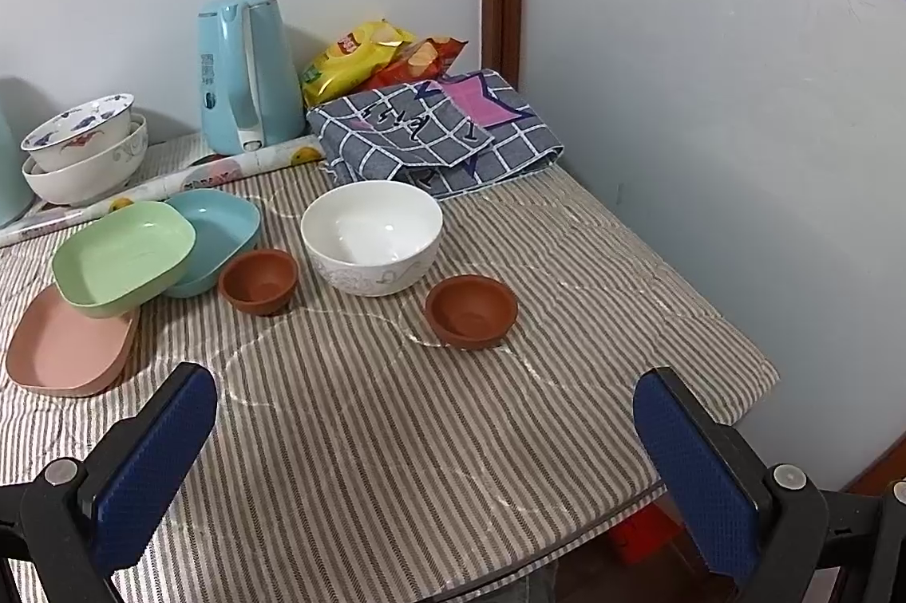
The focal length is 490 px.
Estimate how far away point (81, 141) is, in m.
0.484
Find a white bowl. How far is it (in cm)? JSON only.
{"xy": [369, 236], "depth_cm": 46.1}
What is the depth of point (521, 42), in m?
0.803
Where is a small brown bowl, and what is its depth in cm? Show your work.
Location: (471, 312)
Opposite edges: (425, 301), (514, 323)
Span in pixels = √((514 - 425)² + (323 - 301)²) = 92 px
True span ≈ 7.3 cm
Depth = focal length · true span / span in pixels = 490 · 7.3 / 92 = 38.9 cm
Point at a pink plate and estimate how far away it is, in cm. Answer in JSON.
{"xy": [63, 352], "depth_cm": 35.5}
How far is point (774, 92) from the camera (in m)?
0.392
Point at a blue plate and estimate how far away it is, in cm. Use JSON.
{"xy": [227, 222], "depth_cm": 49.9}
